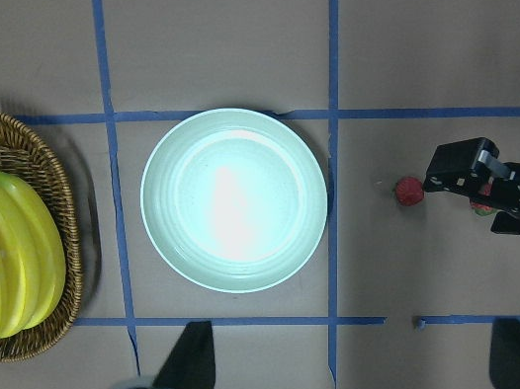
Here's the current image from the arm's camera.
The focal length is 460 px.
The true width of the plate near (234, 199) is 195 mm.
